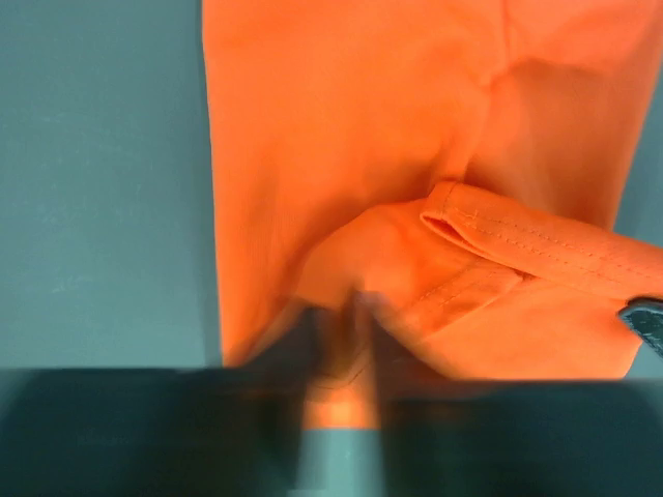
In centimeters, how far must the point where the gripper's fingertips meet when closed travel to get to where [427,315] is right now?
4.6

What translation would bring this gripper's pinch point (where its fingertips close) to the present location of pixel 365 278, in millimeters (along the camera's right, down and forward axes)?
(10, -8, 6)

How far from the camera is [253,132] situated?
161mm

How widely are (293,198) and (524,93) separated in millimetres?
111

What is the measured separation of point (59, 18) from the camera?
5.56 inches

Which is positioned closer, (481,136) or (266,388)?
(266,388)

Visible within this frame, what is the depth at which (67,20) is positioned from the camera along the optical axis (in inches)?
5.59

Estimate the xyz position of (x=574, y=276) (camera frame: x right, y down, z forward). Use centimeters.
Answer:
(9.3, 1.1, 15.7)

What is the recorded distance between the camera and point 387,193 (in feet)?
0.58

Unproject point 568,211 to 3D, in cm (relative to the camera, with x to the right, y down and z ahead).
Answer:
(11.3, -1.8, 19.6)

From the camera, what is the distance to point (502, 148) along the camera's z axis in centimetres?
17.9

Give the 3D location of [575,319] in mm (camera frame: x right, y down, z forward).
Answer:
(116, 34, 194)

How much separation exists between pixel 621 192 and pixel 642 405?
0.21m

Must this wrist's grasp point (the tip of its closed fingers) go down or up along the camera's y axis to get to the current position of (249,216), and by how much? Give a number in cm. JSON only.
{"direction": "up", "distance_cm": 3.3}

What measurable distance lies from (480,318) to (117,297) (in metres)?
0.17

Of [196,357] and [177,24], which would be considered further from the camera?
[196,357]

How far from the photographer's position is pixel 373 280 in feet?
0.52

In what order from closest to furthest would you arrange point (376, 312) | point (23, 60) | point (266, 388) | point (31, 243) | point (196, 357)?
point (266, 388) → point (376, 312) → point (23, 60) → point (31, 243) → point (196, 357)

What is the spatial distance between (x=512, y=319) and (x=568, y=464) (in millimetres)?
176

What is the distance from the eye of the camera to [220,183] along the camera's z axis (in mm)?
168

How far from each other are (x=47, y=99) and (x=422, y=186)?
0.15 meters

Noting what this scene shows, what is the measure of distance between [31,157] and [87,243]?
39mm

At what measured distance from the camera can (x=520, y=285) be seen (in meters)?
0.18

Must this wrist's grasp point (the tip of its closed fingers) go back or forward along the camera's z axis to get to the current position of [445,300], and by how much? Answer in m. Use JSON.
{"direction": "forward", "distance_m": 0.024}

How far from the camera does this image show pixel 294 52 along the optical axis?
152 mm

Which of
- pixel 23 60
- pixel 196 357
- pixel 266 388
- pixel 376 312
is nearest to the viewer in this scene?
pixel 266 388

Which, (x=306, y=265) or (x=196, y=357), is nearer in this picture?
(x=306, y=265)
